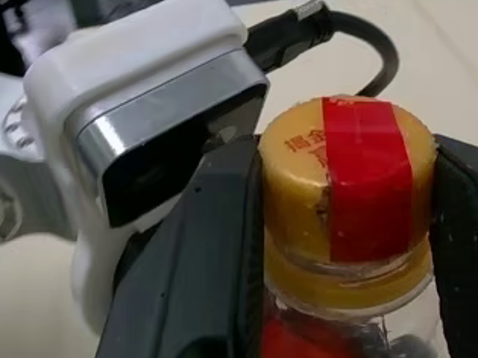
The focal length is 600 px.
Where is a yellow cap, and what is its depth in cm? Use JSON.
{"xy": [346, 184], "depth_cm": 8.3}
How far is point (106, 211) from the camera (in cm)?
13.0
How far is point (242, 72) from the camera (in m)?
0.13
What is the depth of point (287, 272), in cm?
9.6
